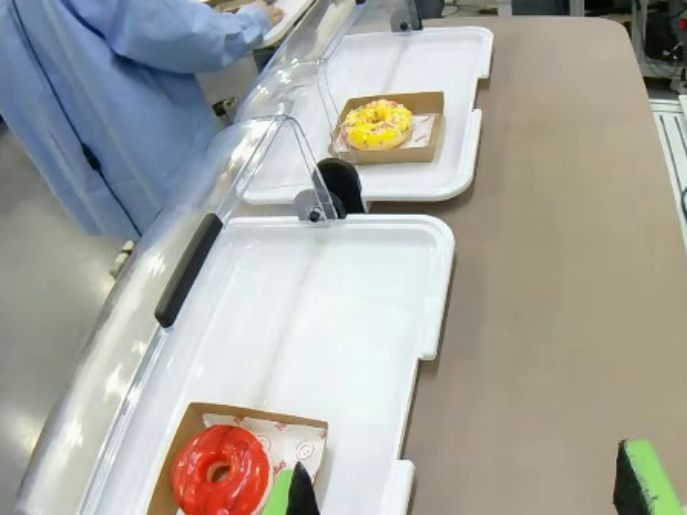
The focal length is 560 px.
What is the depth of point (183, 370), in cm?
51.1
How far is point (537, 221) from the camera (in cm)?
63.3
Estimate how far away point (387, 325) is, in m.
0.533
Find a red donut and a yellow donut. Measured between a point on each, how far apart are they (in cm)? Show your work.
Red donut: at (223, 474), depth ≈ 42.7 cm
Yellow donut: at (379, 124), depth ≈ 71.6 cm
Offset across the image ≈ 39.9 cm
Depth offset = 71.6 − 42.7 = 28.9 cm
Total distance = √(offset across the image² + depth offset²) = √(39.9² + 28.9²) = 49.3 cm
